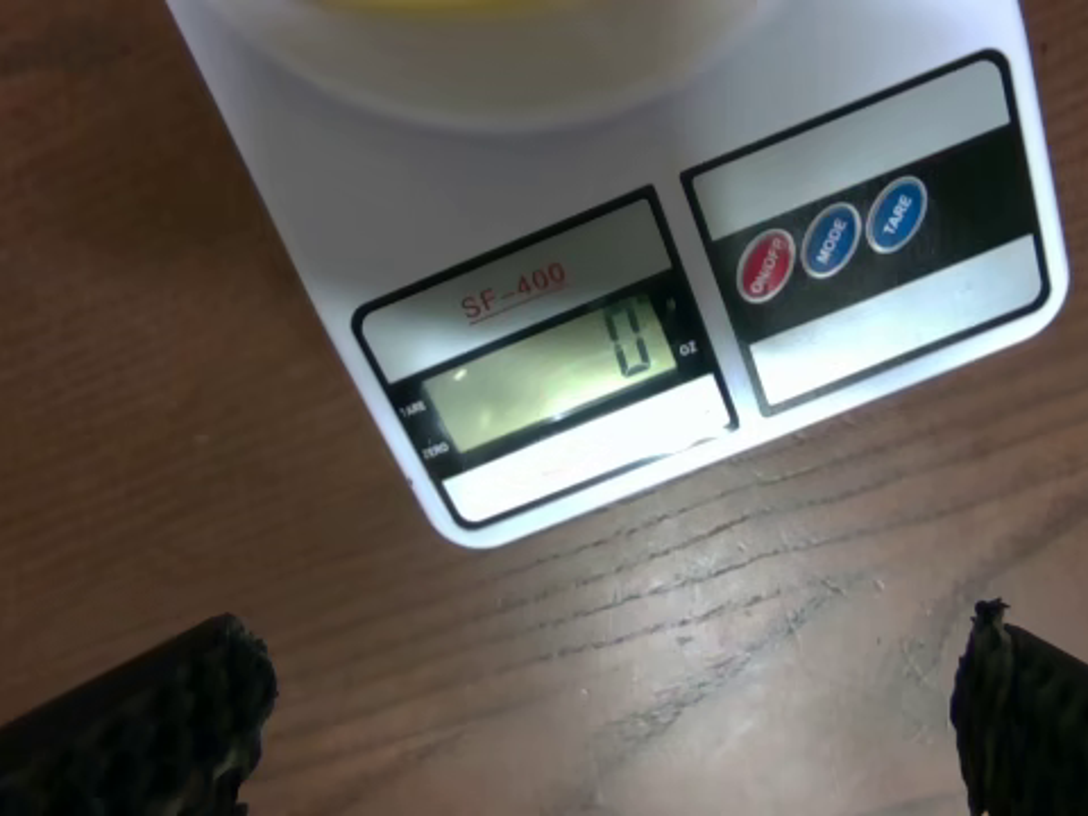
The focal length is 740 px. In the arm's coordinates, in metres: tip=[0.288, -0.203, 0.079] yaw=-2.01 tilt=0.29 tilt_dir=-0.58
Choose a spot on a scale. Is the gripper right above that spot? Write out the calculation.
Scale: pixel (635, 273)
Where the gripper would land: (600, 501)
Offset right in the picture ≈ 0.007 m
Offset up in the picture ≈ 0.051 m
Picture right, in the arm's axes = (cos(yaw), sin(yaw)) = (cos(-2.01), sin(-2.01)) = (-0.425, -0.905)
Picture up, in the arm's axes = (-sin(yaw), cos(yaw)) = (0.905, -0.425)
Move = offset right · picture right + offset up · picture up = 0.007 · (-0.425, -0.905) + 0.051 · (0.905, -0.425) = (0.043, -0.028) m
Goal = tip + move = (0.288, -0.203) + (0.043, -0.028) = (0.331, -0.231) m
Distance to move = √(0.043² + (-0.028)²) = 0.051 m
Lined up (within 0.02 m)? 0.051 ≥ 0.02, so no
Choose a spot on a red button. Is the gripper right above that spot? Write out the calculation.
Red button: pixel (771, 257)
Where the gripper would land: (600, 501)
Offset right in the picture ≈ 0.035 m
Offset up in the picture ≈ 0.054 m
Picture right, in the arm's axes = (cos(yaw), sin(yaw)) = (cos(-2.01), sin(-2.01)) = (-0.425, -0.905)
Picture up, in the arm's axes = (-sin(yaw), cos(yaw)) = (0.905, -0.425)
Move = offset right · picture right + offset up · picture up = 0.035 · (-0.425, -0.905) + 0.054 · (0.905, -0.425) = (0.034, -0.055) m
Goal = tip + move = (0.288, -0.203) + (0.034, -0.055) = (0.322, -0.258) m
Distance to move = √(0.034² + (-0.055)²) = 0.065 m
Lined up (within 0.02 m)? 0.065 ≥ 0.02, so no
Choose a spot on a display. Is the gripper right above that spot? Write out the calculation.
Display: pixel (604, 352)
Where the gripper would land: (600, 501)
Offset right in the picture ≈ 0.000 m
Offset up in the picture ≈ 0.034 m
Picture right, in the arm's axes = (cos(yaw), sin(yaw)) = (cos(-2.01), sin(-2.01)) = (-0.425, -0.905)
Picture up, in the arm's axes = (-sin(yaw), cos(yaw)) = (0.905, -0.425)
Move = offset right · picture right + offset up · picture up = 0.000 · (-0.425, -0.905) + 0.034 · (0.905, -0.425) = (0.031, -0.014) m
Goal = tip + move = (0.288, -0.203) + (0.031, -0.014) = (0.319, -0.217) m
Distance to move = √(0.031² + (-0.014)²) = 0.034 m
Lined up (within 0.02 m)? 0.034 ≥ 0.02, so no
